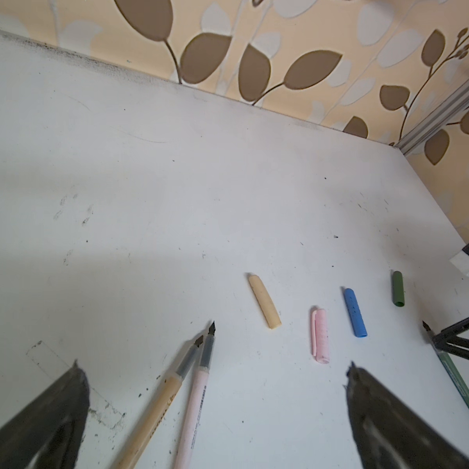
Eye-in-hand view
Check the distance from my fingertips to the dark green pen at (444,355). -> 0.439 meters
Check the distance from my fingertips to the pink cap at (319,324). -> 0.248 meters
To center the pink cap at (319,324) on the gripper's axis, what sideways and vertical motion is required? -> 0.121 meters to the right, then 0.139 meters down
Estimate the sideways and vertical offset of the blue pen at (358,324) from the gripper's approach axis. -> 0.179 meters to the right, then 0.156 meters down
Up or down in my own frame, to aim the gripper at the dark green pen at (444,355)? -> down
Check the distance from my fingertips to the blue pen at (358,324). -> 0.301 meters
